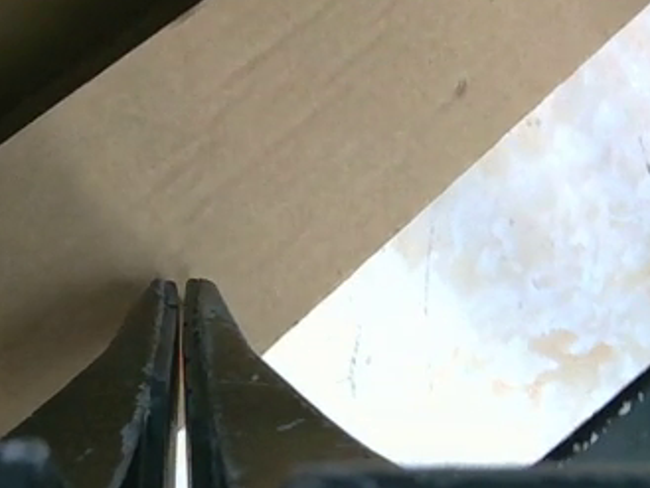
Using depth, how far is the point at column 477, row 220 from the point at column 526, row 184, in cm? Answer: Roughly 3.4 cm in a straight line.
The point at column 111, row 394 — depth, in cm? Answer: Looks like 9.3 cm.
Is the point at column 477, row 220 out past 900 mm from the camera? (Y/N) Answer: N
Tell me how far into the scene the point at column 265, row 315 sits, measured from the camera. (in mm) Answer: The camera is 159 mm from the point at column 265, row 315.
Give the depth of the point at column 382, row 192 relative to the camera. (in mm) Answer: Maybe 171 mm.
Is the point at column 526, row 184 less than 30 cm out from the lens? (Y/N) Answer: N
